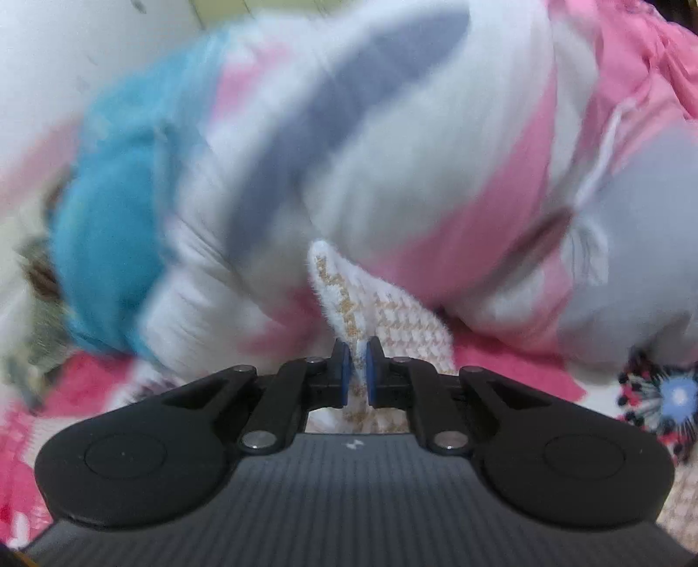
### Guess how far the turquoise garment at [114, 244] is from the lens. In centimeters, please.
I'd estimate 32.0 cm.

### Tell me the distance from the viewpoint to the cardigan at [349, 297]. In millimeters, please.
141 mm.

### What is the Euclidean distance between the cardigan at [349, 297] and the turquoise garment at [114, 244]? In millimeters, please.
My estimate is 339 mm.

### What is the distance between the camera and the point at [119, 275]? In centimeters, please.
Maybe 33.1 cm.

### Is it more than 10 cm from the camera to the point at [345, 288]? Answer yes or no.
yes

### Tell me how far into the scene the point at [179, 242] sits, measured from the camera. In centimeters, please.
About 19.1 cm from the camera.

